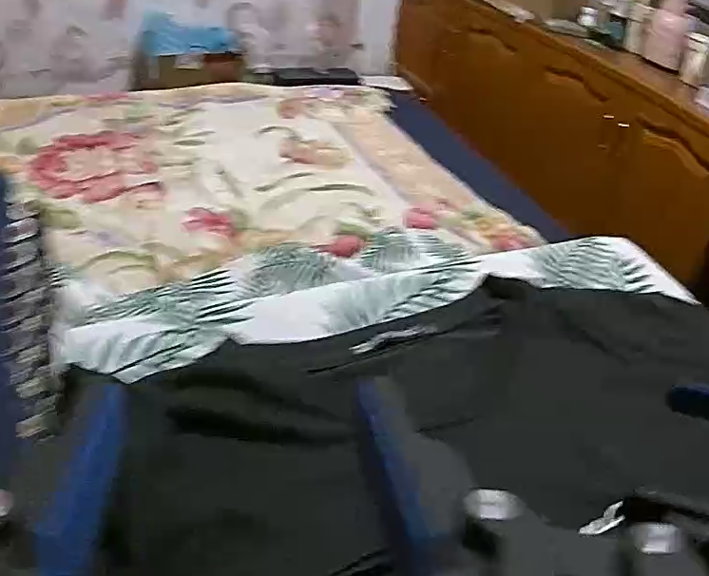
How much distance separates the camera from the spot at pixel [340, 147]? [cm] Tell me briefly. The estimated depth of the spot at pixel [340, 147] from the camera is 118.1 centimeters.
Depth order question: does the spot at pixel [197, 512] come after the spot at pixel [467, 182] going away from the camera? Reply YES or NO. NO
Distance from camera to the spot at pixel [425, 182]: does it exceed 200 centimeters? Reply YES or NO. NO
